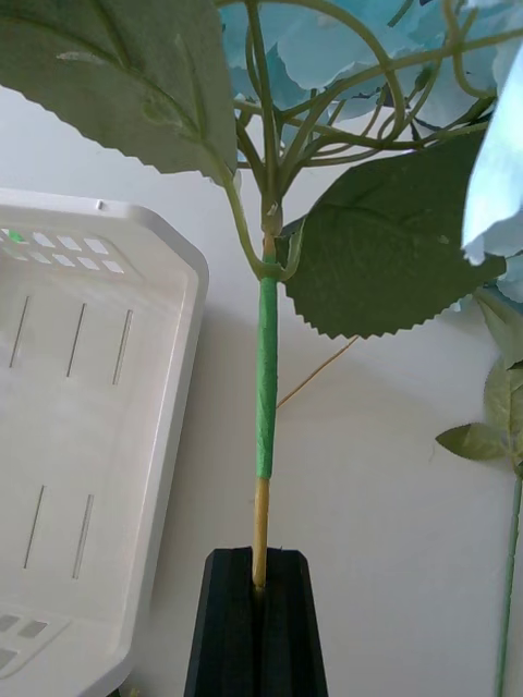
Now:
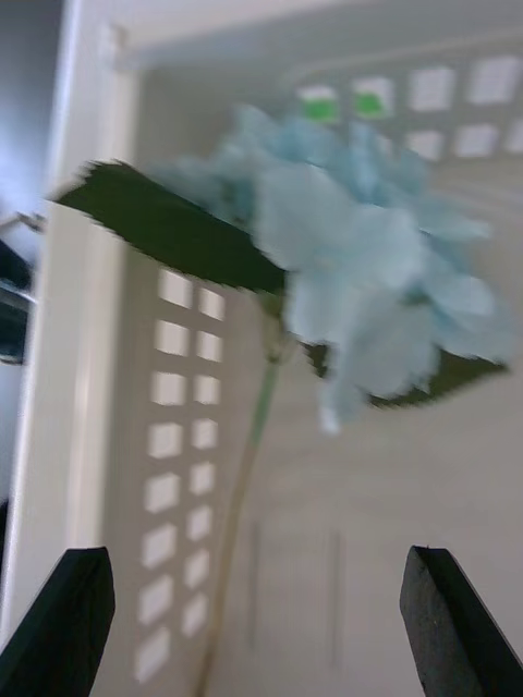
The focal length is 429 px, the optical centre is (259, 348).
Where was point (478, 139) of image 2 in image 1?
[87, 263]
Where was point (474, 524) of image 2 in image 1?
[56, 474]
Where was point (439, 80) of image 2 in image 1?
[41, 236]
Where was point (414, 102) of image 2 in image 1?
[37, 242]
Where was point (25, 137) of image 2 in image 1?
out of view
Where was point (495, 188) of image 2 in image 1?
[107, 288]
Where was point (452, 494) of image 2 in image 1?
[49, 457]
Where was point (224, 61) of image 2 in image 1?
out of view
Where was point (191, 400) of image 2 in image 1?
out of view
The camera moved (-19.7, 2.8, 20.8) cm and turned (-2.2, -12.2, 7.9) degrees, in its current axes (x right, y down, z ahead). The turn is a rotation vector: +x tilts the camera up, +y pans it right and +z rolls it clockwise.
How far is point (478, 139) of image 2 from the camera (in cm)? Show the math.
In image 1: (87, 263)
Lens distortion: small
Corrected for the turn = (87, 263) rotated by (2.2, 12.2, -7.9) degrees = (175, 269)
Shift in x = 175 - 478 = -303 px
Pixels from centre = 175 - 259 = -84 px
Depth = (focal length * move right - pixels from centre * move ahead) / shift = (429 * (-19.7) - (-84) * 20.8) / (-303) = (-8451.3 - (-1747.2)) / (-303) = -6704.1 / (-303) = 22.1 cm
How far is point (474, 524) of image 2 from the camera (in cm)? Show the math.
In image 1: (56, 474)
Lens distortion: small
Corrected for the turn = (56, 474) rotated by (2.2, 12.2, -7.9) degrees = (176, 467)
Shift in x = 176 - 474 = -298 px
Pixels from centre = 176 - 259 = -83 px
Depth = (focal length * move right - pixels from centre * move ahead) / shift = (429 * (-19.7) - (-83) * 20.8) / (-298) = (-8451.3 - (-1726.4)) / (-298) = -6724.9 / (-298) = 22.6 cm
